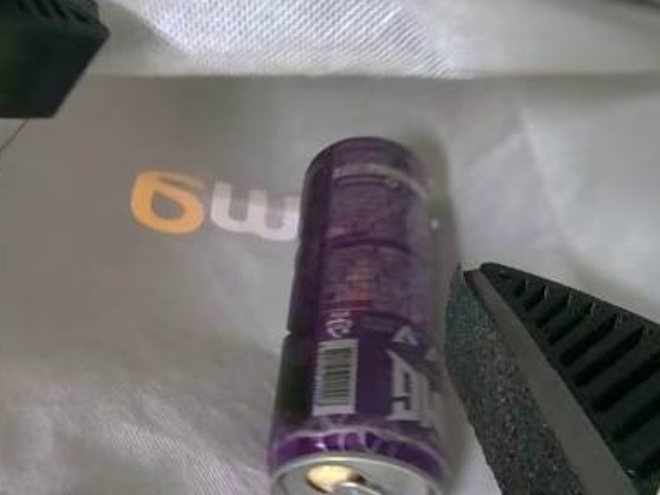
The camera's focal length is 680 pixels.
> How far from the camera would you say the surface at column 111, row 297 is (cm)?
27 centimeters
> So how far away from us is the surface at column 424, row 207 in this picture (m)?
0.30 meters
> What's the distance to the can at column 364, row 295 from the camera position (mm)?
240 millimeters
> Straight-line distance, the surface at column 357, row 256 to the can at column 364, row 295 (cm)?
2 centimeters
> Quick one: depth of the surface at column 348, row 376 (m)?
0.21 meters
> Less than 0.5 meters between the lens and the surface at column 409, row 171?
yes
